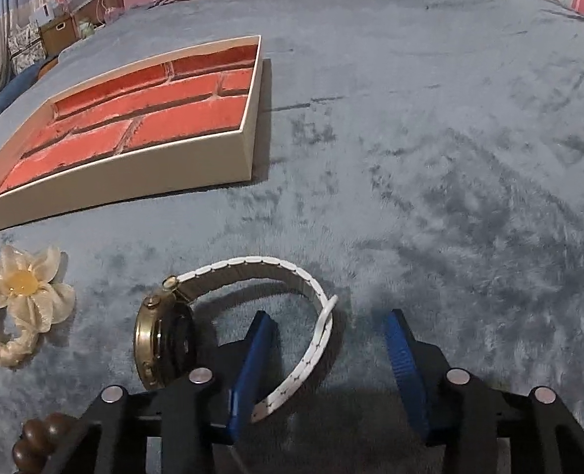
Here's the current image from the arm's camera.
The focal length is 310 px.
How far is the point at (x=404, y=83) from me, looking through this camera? 25.8cm
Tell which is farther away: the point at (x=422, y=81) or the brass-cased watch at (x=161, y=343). the point at (x=422, y=81)
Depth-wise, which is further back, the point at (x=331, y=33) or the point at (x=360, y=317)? the point at (x=331, y=33)
